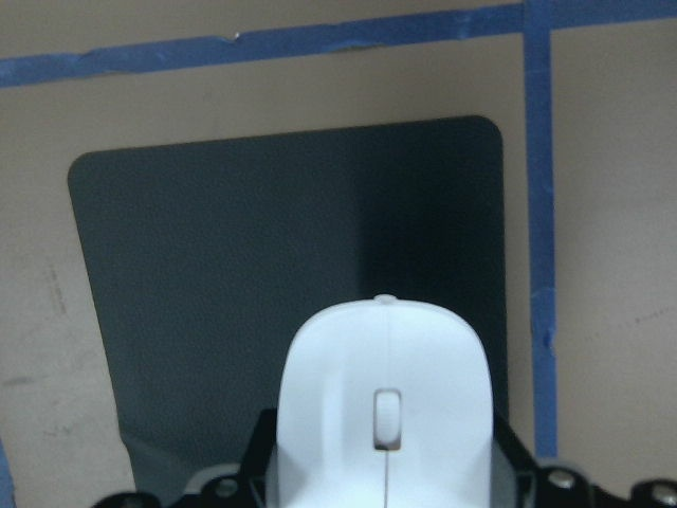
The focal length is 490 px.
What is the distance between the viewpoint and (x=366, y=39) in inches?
6.98

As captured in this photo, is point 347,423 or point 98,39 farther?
point 98,39

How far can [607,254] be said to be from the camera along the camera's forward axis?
0.20m

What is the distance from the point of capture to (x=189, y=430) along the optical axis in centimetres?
20.9

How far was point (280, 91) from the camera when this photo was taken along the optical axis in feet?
0.59

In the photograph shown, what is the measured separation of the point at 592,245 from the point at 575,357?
48mm

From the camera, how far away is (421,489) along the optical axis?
12.9 centimetres

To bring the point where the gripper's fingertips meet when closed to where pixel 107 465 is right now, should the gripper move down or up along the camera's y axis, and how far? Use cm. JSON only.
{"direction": "down", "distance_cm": 3.4}

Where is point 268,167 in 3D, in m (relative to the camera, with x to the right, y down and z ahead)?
(-0.027, -0.033, 0.186)

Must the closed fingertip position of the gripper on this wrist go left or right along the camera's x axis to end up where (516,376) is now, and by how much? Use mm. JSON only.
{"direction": "right", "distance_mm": 62}

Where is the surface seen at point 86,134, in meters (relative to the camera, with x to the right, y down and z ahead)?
(-0.095, -0.044, 0.183)

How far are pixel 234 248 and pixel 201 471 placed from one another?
96 mm

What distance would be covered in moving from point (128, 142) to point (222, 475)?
0.13 m

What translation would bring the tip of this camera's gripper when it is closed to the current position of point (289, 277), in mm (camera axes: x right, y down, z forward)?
(-32, -48, 34)

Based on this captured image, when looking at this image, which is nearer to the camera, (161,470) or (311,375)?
(311,375)

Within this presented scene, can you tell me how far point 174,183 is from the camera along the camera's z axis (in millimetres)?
187

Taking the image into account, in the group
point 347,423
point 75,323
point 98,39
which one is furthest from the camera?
point 75,323

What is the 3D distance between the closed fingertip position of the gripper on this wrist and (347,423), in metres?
0.04

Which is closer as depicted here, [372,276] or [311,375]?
[311,375]

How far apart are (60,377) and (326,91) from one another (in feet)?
0.52

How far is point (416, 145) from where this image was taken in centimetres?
18.5

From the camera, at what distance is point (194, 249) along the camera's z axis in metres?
0.19

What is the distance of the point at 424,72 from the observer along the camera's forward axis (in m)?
0.18

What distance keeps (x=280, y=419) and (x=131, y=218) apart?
105 mm

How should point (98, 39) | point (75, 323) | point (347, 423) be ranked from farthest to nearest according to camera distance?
point (75, 323), point (98, 39), point (347, 423)

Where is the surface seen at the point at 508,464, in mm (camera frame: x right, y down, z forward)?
(41, 51, 120)

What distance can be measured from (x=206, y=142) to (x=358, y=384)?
109 millimetres
